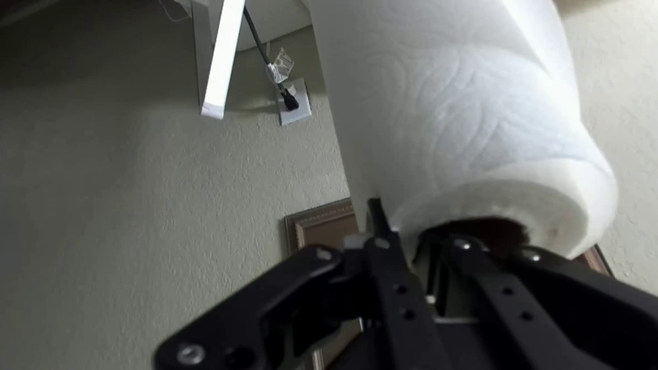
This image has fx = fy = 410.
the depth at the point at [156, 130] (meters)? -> It's 0.997 meters away.
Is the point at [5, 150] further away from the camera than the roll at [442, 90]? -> Yes.
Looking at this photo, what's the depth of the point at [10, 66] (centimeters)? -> Its depth is about 134.5 centimeters.
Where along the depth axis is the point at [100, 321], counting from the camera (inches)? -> Maybe 31.9 inches.
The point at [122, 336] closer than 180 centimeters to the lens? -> Yes.
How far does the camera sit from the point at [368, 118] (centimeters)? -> I'd estimate 14.7 centimeters.
